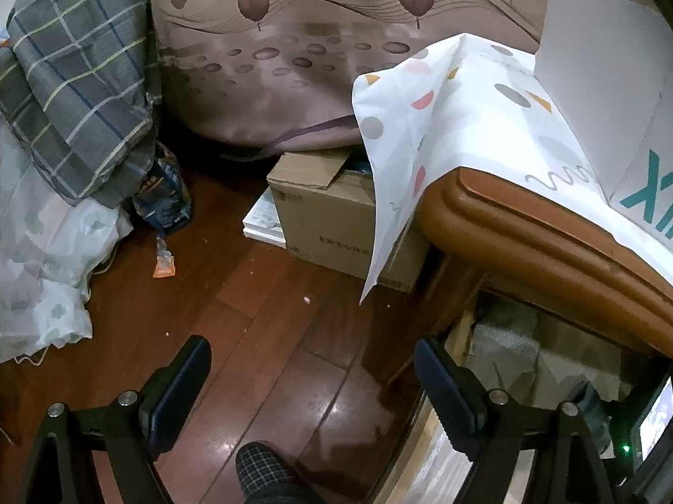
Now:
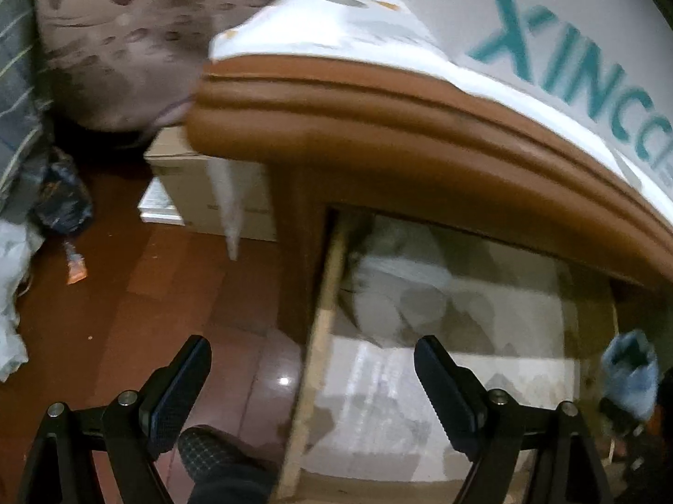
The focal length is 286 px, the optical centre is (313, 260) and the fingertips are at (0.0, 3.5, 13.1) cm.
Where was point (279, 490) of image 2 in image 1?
out of view
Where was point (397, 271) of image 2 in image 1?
[505, 342]
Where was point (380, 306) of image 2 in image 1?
[486, 370]
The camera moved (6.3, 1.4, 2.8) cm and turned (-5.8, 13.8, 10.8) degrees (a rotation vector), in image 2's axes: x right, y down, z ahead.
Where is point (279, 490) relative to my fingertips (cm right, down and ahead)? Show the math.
Match in image 1: out of view, so can't triangulate
Depth by eye ~ 14.1 cm
Right of the camera ~ -2.2 cm
Down from the camera ~ 15.0 cm
Offset = (right, down, depth) - fingertips = (-2.2, 15.0, 14.1) - (0.0, 3.5, 13.1) = (-2.2, 11.5, 1.0) cm
If I closed now, would that point be between the fingertips? no
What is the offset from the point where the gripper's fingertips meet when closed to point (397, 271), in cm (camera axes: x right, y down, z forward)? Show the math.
Match in image 1: (505, 342)
Lens distortion: too large to triangulate
Depth by eye ~ 23.5 cm
Right of the camera ~ 7.1 cm
Down from the camera ~ 0.9 cm
Offset = (right, down, depth) - fingertips = (7.1, 0.9, 23.5) - (0.0, 3.5, 13.1) = (7.1, -2.6, 10.4) cm
If I closed now, would that point be between the fingertips? no
